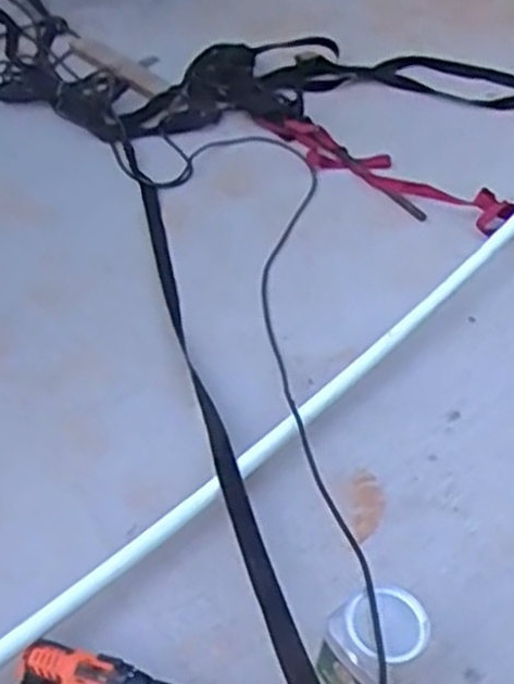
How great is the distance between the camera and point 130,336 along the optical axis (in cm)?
116.5

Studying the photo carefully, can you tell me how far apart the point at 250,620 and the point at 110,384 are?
0.364 meters

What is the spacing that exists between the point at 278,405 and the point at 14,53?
106.4cm

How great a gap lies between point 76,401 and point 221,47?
97.0 centimetres

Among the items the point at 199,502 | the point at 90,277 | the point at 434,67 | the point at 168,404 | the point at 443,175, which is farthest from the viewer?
the point at 434,67

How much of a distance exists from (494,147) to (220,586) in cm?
102.9

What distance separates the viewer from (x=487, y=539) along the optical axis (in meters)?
1.039

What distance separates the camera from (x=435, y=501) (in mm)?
1066

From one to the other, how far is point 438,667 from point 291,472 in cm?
28.0

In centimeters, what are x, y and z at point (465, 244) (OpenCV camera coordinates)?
(33.8, -15.8, 139.5)

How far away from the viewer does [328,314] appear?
4.159 feet

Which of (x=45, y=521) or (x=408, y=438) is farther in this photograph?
(x=408, y=438)

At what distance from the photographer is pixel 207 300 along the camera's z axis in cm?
127.8

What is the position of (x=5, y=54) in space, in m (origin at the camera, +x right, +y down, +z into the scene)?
(-0.518, -0.593, 1.727)

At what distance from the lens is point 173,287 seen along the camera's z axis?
128.8 centimetres

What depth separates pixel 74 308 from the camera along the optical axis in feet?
3.810

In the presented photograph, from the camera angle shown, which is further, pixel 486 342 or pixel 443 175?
pixel 443 175

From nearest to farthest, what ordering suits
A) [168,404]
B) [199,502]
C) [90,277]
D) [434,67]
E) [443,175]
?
[199,502] < [168,404] < [90,277] < [443,175] < [434,67]

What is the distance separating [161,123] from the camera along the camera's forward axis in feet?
5.257

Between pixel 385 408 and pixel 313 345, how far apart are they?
0.478 feet

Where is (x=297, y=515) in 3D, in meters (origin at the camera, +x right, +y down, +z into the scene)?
(0.049, 0.211, 1.020)

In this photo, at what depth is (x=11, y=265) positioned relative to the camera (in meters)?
1.161

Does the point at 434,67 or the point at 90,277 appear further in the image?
the point at 434,67
